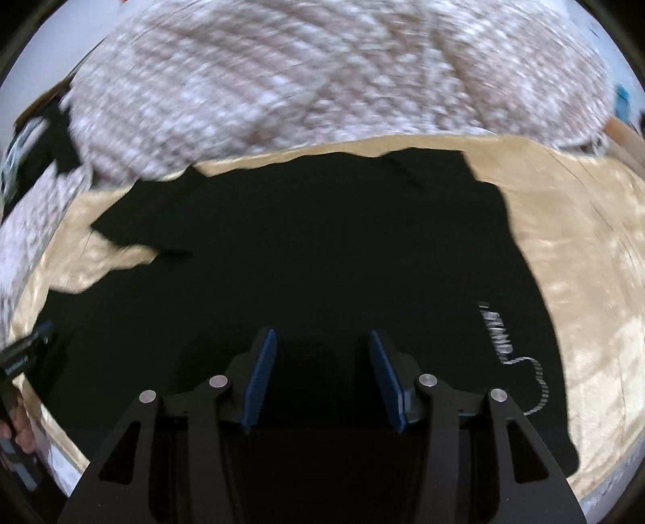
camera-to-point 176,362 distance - 13.6 cm
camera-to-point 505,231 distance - 16.0 cm
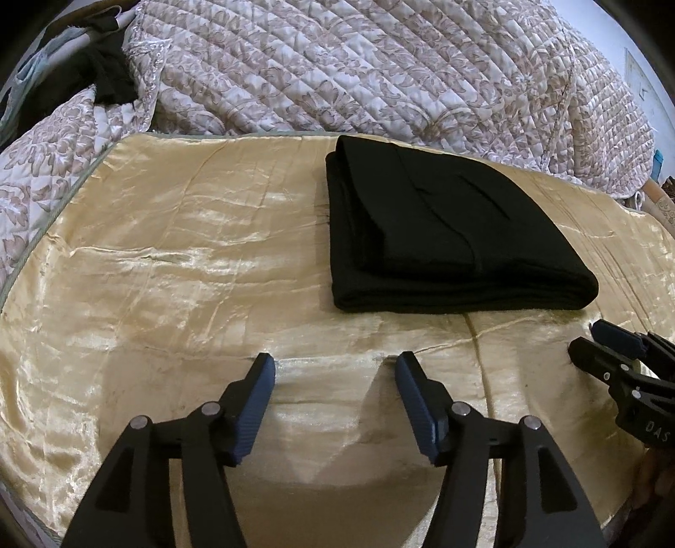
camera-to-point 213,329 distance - 13.2 cm
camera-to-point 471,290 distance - 13.1 cm
